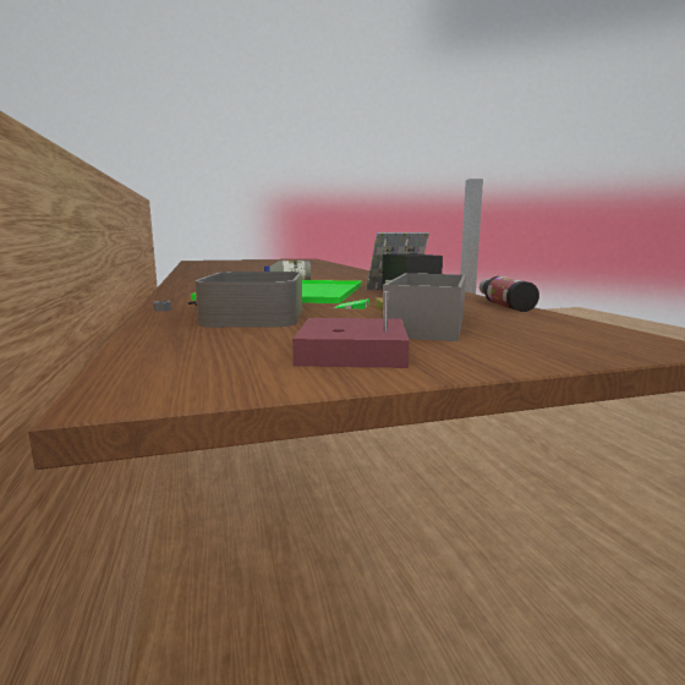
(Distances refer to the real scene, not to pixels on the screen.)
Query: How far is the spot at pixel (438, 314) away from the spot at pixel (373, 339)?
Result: roughly 14 cm
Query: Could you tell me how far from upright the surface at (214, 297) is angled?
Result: roughly 0°
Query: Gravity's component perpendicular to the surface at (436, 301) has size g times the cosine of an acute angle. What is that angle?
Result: roughly 90°
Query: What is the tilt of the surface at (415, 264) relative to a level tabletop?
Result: roughly 90°
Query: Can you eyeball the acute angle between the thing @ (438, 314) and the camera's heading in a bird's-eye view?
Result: roughly 16°
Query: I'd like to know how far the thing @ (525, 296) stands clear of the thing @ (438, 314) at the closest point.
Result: roughly 9 cm
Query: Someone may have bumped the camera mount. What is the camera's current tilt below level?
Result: roughly 13°
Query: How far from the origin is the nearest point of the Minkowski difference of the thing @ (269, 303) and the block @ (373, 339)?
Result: roughly 9 cm
